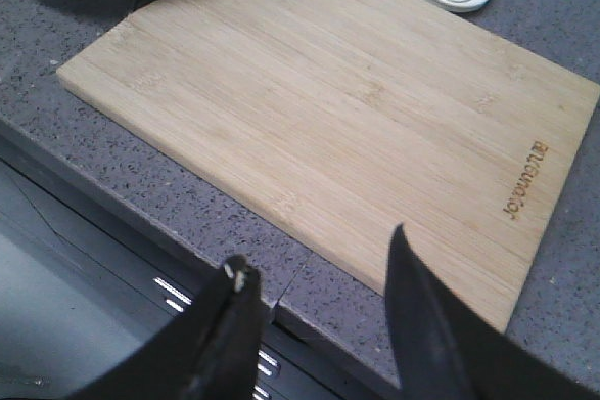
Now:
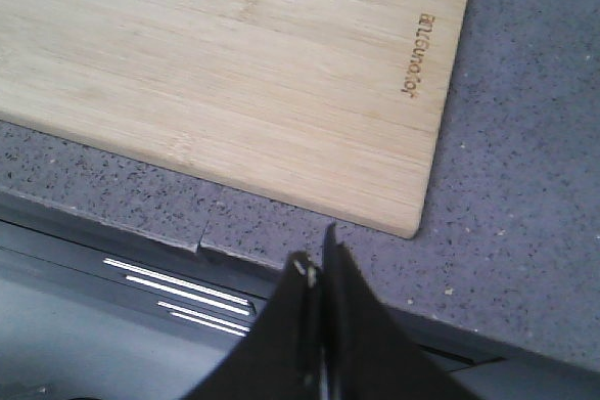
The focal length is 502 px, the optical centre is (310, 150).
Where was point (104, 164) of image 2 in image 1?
[211, 199]
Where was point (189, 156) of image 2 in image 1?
[291, 215]
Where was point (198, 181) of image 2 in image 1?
[290, 240]
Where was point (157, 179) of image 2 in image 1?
[254, 227]
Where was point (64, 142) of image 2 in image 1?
[182, 169]
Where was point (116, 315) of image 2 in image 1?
[127, 329]
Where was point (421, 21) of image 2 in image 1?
[534, 148]
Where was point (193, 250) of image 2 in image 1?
[271, 305]
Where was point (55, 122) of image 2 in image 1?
[182, 150]
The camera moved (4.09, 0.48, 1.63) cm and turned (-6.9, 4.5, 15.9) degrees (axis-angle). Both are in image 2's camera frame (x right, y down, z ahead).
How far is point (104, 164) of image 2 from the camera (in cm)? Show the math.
Same point in image 1: (211, 199)
Lens distortion: small
Without the rotation = (211, 199) rotated by (6.9, -4.5, -15.9) degrees = (180, 170)
Disparity in x = 180 - 104 = 76 px
Pixels from centre = 180 - 310 = -130 px
Depth = (focal length * move right - pixels from centre * move ahead) / disparity = (502 * 4.09 - (-130) * 1.63) / 76 = (2053.18 - (-211.9)) / 76 = 2265.08 / 76 = 29.8 cm
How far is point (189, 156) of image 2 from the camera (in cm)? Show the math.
Same point in image 1: (291, 215)
Lens distortion: small
Without the rotation = (291, 215) rotated by (6.9, -4.5, -15.9) degrees = (262, 163)
Disparity in x = 262 - 189 = 73 px
Pixels from centre = 262 - 310 = -48 px
Depth = (focal length * move right - pixels from centre * move ahead) / disparity = (502 * 4.09 - (-48) * 1.63) / 73 = (2053.18 - (-78.24)) / 73 = 2131.42 / 73 = 29.2 cm
